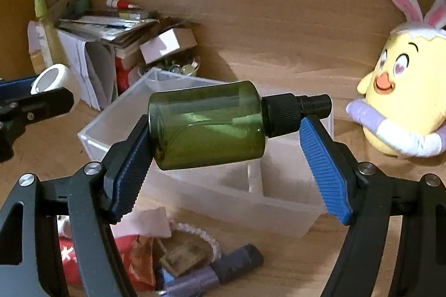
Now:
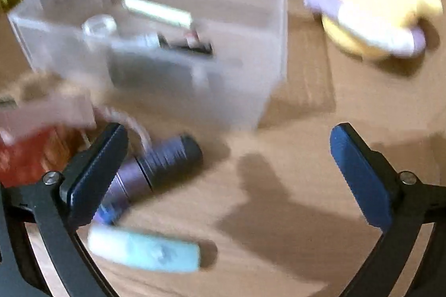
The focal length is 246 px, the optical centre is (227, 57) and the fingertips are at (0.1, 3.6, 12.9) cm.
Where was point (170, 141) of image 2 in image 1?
[237, 251]
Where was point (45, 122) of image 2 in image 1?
[128, 232]
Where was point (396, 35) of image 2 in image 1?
[426, 141]
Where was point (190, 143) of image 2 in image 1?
[254, 251]
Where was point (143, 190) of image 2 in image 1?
[215, 286]
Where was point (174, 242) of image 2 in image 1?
out of view
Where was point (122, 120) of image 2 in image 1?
[194, 231]
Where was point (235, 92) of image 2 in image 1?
[293, 214]
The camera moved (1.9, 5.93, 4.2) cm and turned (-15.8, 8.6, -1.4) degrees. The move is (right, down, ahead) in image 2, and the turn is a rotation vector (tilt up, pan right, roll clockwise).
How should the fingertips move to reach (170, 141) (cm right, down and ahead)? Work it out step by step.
Same point in image 1: (237, 251)
Lens distortion: too large to triangulate
Estimated depth ≈ 16.3 cm
Right of the camera ≈ -4.0 cm
Down from the camera ≈ 5.9 cm
Offset = (right, down, depth) - fingertips = (-4.0, 5.9, 16.3) - (0.1, 3.6, 12.9) = (-4.1, 2.3, 3.4) cm
Between the fingers? no
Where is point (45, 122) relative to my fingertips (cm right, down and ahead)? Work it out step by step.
Same point in image 1: (128, 232)
Lens distortion: too large to triangulate
Estimated depth ≈ 15.9 cm
Right of the camera ≈ -15.1 cm
Down from the camera ≈ 5.4 cm
Offset = (right, down, depth) - fingertips = (-15.1, 5.4, 15.9) - (0.1, 3.6, 12.9) = (-15.2, 1.8, 3.0) cm
Between the fingers? no
